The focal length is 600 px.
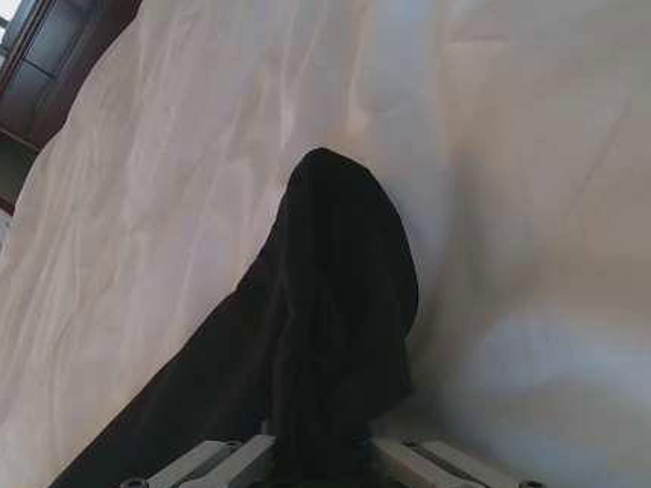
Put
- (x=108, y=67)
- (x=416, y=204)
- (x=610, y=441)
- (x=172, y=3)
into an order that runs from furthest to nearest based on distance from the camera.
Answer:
(x=108, y=67), (x=172, y=3), (x=416, y=204), (x=610, y=441)

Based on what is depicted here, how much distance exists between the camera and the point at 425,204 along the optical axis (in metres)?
0.232

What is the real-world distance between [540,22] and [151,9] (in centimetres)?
103.6

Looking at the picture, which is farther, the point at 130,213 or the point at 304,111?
the point at 130,213

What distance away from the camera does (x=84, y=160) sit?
33.91 inches

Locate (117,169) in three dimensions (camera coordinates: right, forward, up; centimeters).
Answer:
(-23.0, 65.6, 8.2)

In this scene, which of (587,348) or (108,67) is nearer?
(587,348)

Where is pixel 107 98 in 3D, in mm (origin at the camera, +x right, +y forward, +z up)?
(-359, 977, 239)

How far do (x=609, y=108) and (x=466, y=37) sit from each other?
0.302 ft

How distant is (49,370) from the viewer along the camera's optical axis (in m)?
0.470

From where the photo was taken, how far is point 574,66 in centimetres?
20.4

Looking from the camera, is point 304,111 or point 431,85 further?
point 304,111

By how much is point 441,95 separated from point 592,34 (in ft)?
0.209

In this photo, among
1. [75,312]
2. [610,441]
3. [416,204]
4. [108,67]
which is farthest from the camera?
[108,67]

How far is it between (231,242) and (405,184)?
0.136 metres

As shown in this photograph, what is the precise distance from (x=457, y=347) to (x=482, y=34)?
13.5 centimetres

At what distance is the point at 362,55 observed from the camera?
1.062ft

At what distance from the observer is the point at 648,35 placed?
187 mm

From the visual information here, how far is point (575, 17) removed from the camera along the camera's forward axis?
0.707 feet

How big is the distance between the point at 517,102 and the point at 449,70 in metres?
0.050

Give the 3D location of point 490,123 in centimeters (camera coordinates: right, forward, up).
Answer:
(5.9, 22.4, 4.3)

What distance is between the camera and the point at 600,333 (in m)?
0.154

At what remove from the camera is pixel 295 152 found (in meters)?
0.338
